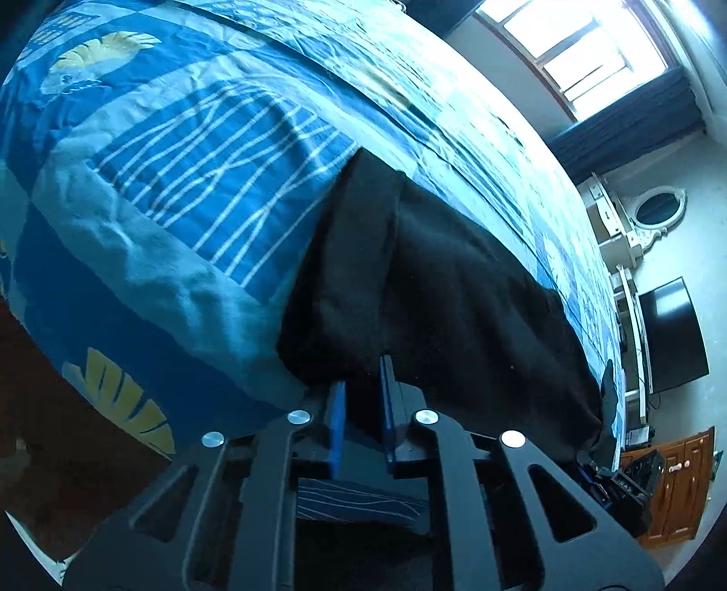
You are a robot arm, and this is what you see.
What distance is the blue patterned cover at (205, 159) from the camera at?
The blue patterned cover at (205, 159) sits about 13.7 cm away.
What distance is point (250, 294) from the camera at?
Point (250, 294) sits about 13.3 cm away.
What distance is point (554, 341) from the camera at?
Point (554, 341) sits about 27.7 cm away.
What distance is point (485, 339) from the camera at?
Point (485, 339) sits about 18.5 cm away.
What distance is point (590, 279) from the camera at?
Point (590, 279) sits about 62.3 cm away.
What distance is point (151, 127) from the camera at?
Point (151, 127) sits about 11.6 cm away.
